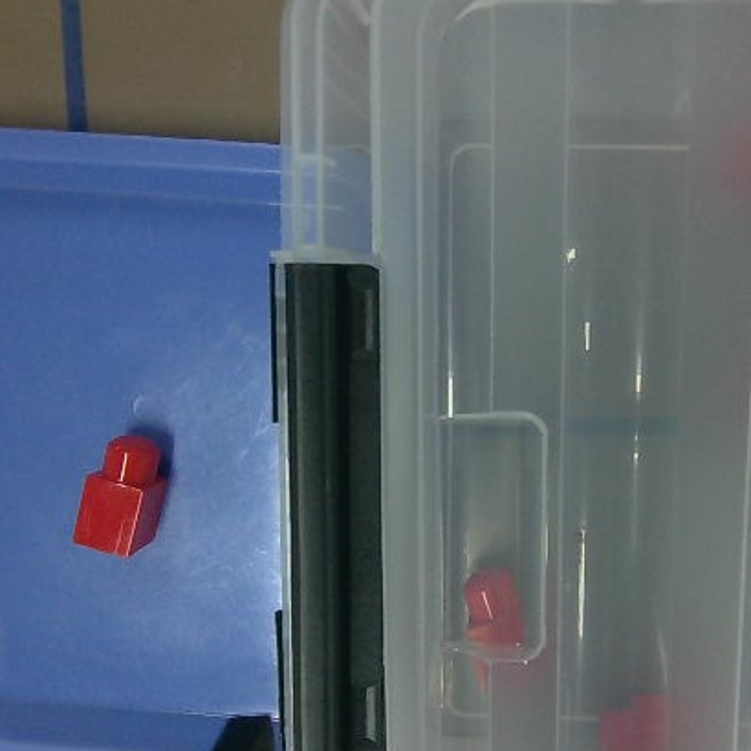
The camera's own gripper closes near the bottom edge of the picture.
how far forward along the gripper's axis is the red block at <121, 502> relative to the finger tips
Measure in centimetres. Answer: 26.6
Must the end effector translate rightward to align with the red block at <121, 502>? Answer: nope
